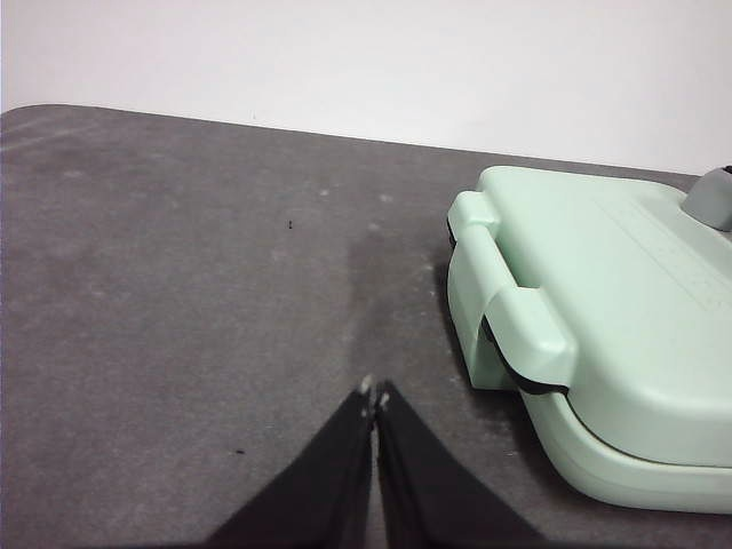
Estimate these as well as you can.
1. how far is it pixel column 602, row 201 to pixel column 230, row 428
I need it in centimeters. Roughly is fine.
28cm.
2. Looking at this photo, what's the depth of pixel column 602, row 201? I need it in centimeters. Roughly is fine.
36cm.
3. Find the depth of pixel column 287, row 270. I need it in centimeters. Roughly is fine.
39cm.
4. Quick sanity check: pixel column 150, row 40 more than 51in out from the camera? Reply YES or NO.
NO.
